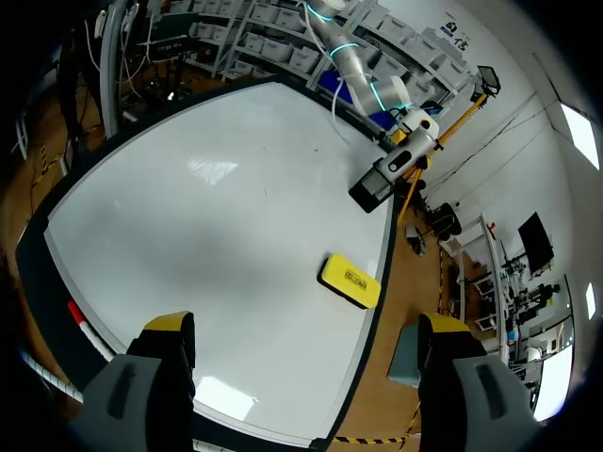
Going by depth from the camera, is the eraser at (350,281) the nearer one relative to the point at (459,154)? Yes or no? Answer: Yes.
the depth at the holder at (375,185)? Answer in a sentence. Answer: The photo places the holder at (375,185) at a depth of 0.406 m.
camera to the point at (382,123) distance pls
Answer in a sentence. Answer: The distance from the camera to the point at (382,123) is 1.596 m.
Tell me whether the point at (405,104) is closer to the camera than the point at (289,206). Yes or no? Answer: No.
